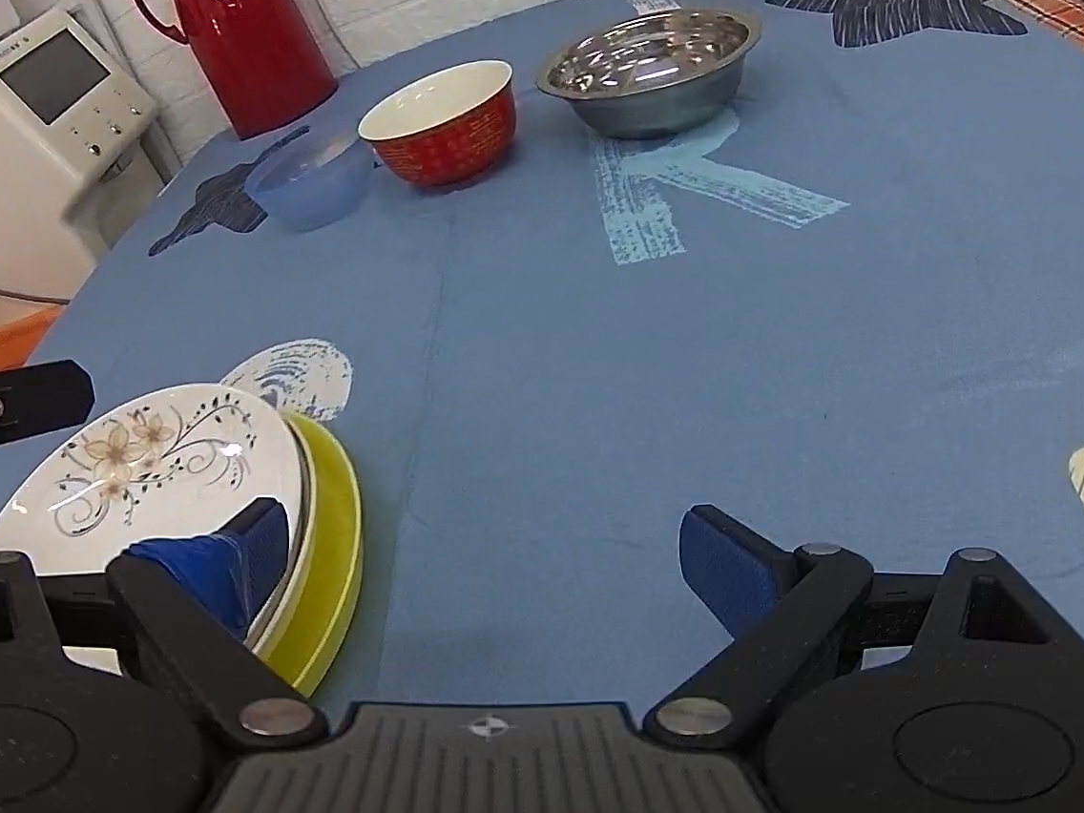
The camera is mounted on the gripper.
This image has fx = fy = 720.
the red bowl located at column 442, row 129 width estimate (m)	0.091
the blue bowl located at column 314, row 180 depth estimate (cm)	46.4
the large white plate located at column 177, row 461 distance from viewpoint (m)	0.301
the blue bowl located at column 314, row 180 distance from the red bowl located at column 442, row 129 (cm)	10.7
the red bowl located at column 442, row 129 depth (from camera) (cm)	41.0
